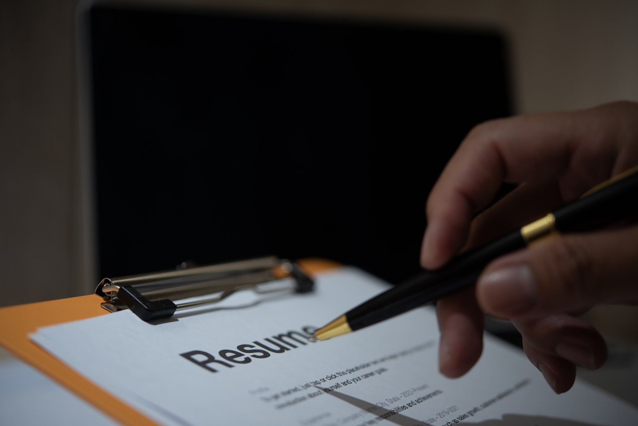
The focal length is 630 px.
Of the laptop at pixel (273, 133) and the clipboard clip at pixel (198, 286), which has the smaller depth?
clipboard clip
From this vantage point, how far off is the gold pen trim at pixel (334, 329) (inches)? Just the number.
9.1
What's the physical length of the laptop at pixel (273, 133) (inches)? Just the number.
11.4
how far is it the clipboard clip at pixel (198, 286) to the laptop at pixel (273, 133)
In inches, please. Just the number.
7.5
